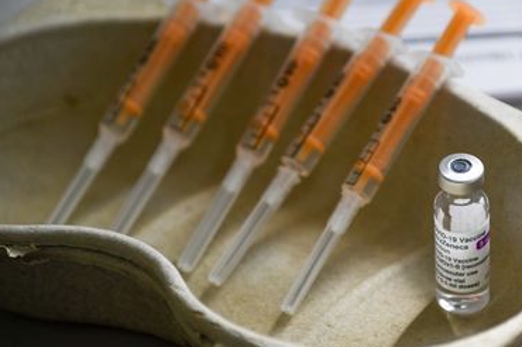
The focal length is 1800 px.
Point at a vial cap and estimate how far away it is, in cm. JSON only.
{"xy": [460, 174], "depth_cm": 51.0}
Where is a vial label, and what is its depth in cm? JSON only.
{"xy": [462, 258], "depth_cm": 52.2}
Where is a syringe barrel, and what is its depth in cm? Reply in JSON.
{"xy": [288, 86], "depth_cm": 57.8}
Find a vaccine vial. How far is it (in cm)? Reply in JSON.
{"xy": [462, 236], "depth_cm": 51.8}
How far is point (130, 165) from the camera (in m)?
0.61
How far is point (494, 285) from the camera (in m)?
0.54
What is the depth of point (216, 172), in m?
0.60
